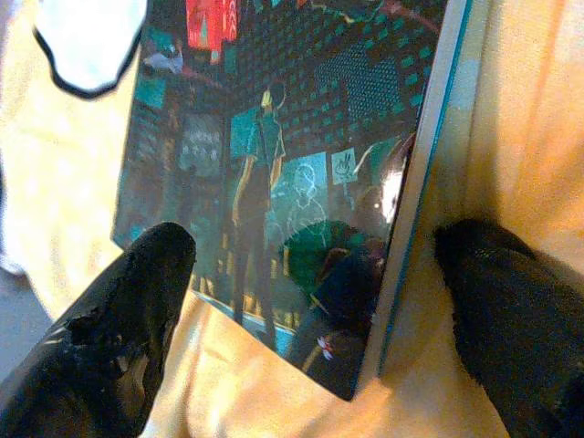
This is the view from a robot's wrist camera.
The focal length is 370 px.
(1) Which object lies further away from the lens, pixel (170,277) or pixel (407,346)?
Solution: Pixel (407,346)
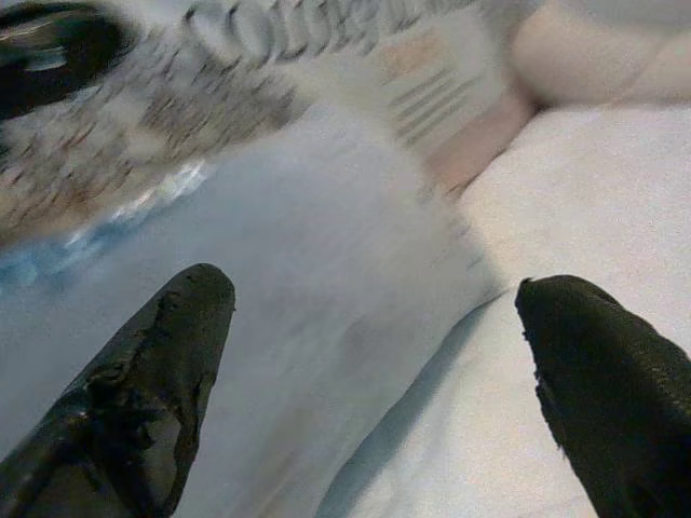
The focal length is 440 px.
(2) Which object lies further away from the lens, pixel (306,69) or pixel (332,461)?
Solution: Pixel (306,69)
